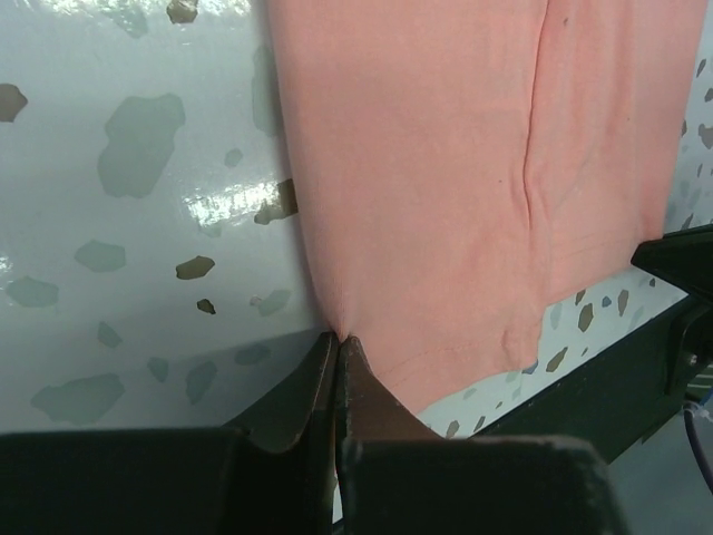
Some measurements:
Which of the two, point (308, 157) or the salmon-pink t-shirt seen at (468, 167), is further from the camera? salmon-pink t-shirt seen at (468, 167)
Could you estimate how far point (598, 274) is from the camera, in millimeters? 229
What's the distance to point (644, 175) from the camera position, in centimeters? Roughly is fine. 22
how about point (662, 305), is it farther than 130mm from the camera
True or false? True
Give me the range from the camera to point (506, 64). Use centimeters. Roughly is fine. 15
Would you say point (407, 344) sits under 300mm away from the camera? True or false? True
